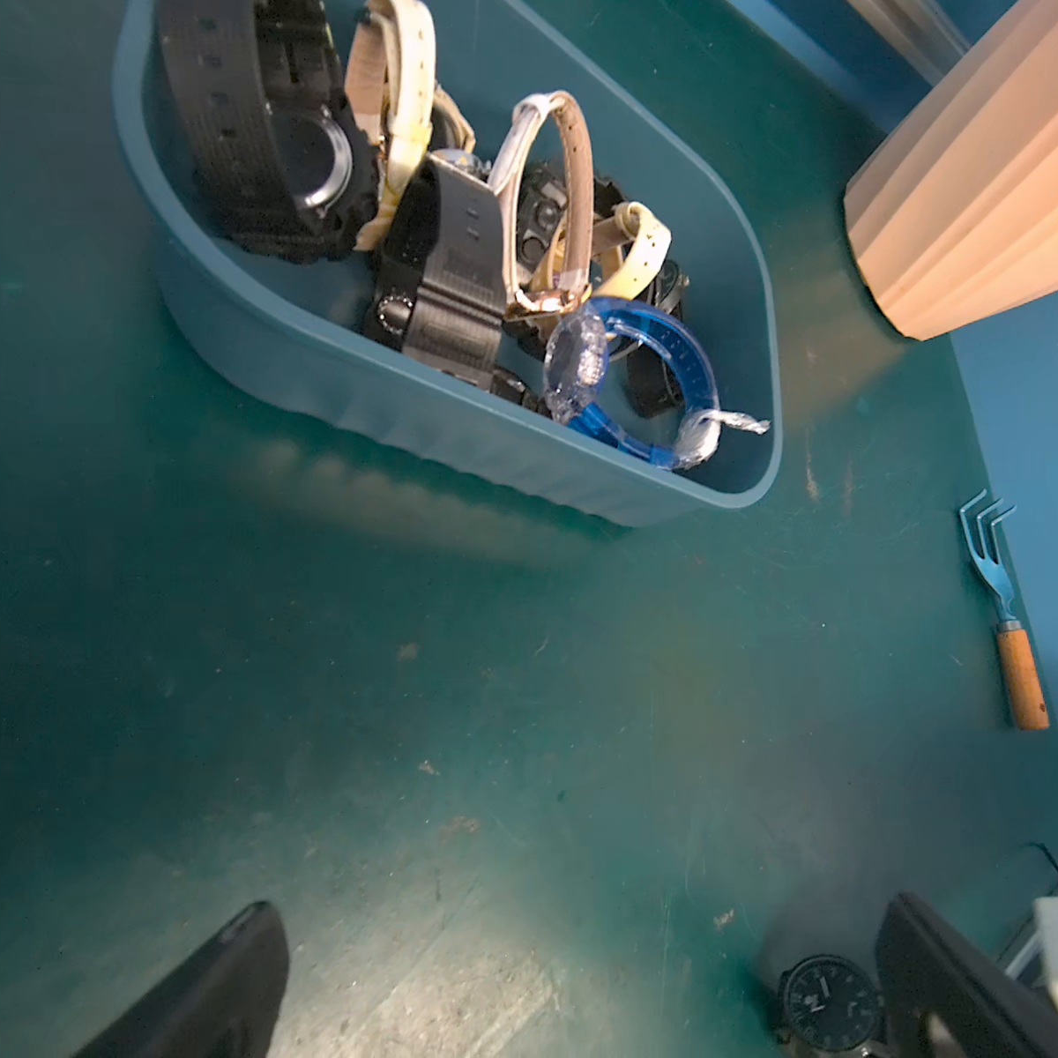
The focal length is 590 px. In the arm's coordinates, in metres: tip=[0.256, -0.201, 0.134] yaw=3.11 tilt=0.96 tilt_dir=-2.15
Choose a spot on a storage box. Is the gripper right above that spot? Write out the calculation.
Storage box: at (432, 412)
Going straight down, the gripper lands at: (355, 832)
Error right in the picture ≈ -0.004 m
Error up in the picture ≈ 0.116 m
Picture right, in the arm's axes = (cos(yaw), sin(yaw)) = (cos(3.11), sin(3.11)) = (-1.000, 0.032)
Picture up, in the arm's axes = (-sin(yaw), cos(yaw)) = (-0.032, -1.000)
Move = error right × picture right + error up × picture up = -0.004 × (-1.000, 0.032) + 0.116 × (-0.032, -1.000) = (0.000, -0.116) m
Target = tip + move = (0.256, -0.201) + (0.000, -0.116) = (0.256, -0.317) m
Distance to move = √(0.000² + (-0.116)²) = 0.116 m
Lined up (within 0.02 m)? 0.116 ≥ 0.02, so no
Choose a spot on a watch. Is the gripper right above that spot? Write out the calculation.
Watch: at (829, 1002)
Going straight down, the gripper lands at: (355, 832)
Error right in the picture ≈ 0.207 m
Error up in the picture ≈ -0.078 m
Picture right, in the arm's axes = (cos(yaw), sin(yaw)) = (cos(3.11), sin(3.11)) = (-1.000, 0.032)
Picture up, in the arm's axes = (-sin(yaw), cos(yaw)) = (-0.032, -1.000)
Move = error right × picture right + error up × picture up = 0.207 × (-1.000, 0.032) + (-0.078) × (-0.032, -1.000) = (-0.205, 0.085) m
Target = tip + move = (0.256, -0.201) + (-0.205, 0.085) = (0.051, -0.116) m
Distance to move = √((-0.205)² + 0.085²) = 0.222 m
Lined up (within 0.02 m)? 0.222 ≥ 0.02, so no
